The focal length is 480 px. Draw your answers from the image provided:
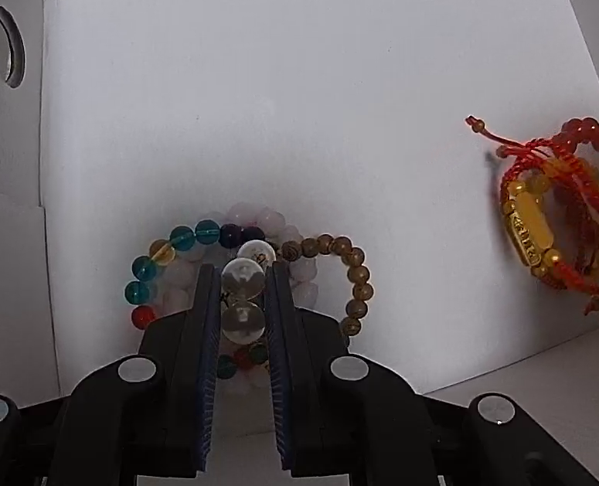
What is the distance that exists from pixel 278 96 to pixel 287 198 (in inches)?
1.83

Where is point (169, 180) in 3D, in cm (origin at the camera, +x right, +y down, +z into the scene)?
(-5.4, -2.6, 19.3)

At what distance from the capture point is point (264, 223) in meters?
0.189

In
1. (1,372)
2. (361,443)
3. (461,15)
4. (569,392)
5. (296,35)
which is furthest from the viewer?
(461,15)

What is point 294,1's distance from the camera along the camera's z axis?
211 mm

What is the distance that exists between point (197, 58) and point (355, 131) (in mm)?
79

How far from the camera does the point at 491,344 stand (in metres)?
0.219

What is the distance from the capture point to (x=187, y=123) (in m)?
0.196

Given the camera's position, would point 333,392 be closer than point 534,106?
Yes

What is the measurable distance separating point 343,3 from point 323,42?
2.7cm

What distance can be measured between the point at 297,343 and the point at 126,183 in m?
0.127

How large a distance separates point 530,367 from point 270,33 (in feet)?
0.680

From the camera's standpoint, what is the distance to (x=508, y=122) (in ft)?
0.756

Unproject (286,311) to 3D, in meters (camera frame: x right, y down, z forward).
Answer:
(-0.003, 0.015, 0.105)

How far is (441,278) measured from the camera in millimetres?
215

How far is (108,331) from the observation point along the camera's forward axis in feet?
0.604

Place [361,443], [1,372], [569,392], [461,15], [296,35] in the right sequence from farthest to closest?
[461,15], [296,35], [569,392], [1,372], [361,443]

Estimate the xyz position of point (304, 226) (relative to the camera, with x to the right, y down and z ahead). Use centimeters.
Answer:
(0.2, -0.7, 20.4)

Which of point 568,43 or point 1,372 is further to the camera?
point 568,43

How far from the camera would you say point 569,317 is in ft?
0.757

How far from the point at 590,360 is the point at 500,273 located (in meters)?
0.066

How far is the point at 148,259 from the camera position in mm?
174

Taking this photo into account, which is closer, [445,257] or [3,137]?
[3,137]
